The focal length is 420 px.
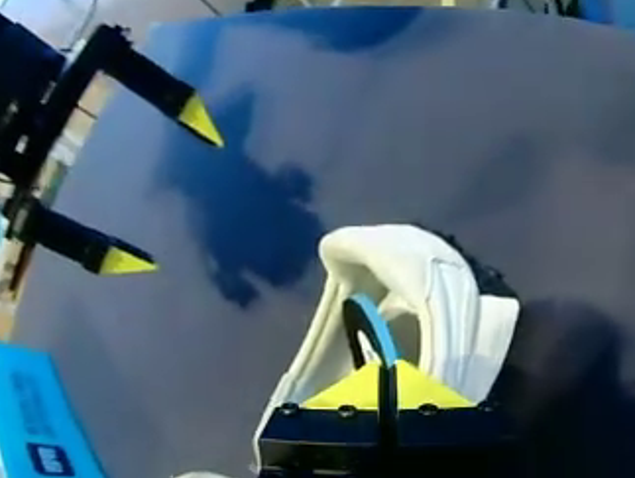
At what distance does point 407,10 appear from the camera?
368mm

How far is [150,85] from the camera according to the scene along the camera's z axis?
222 millimetres

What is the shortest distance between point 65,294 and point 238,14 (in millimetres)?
533

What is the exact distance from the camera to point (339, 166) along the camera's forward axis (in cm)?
34.8

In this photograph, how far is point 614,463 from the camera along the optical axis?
0.543 feet

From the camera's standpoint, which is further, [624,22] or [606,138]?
[624,22]

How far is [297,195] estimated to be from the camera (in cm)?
36.4

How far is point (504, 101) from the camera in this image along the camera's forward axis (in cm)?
27.7

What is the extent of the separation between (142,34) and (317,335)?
2067 millimetres

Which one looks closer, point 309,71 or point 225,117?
point 309,71

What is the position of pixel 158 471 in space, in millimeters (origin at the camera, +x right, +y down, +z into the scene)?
(-176, 242, 365)

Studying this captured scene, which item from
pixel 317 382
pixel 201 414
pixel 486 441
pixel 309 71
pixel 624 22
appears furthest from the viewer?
pixel 624 22

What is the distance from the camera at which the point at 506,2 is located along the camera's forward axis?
80.0 centimetres

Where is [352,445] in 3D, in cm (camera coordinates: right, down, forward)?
(0.5, 4.1, 7.5)

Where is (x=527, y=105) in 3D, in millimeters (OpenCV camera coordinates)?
(152, -98, 265)

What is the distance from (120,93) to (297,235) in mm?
645

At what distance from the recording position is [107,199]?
612 mm

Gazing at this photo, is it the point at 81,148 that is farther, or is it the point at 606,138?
the point at 81,148

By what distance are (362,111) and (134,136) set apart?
44.3cm

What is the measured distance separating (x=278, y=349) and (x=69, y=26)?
198.1 cm

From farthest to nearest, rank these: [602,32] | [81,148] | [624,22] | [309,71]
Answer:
1. [81,148]
2. [624,22]
3. [309,71]
4. [602,32]

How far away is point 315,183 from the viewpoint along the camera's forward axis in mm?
357

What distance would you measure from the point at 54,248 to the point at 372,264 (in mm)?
189
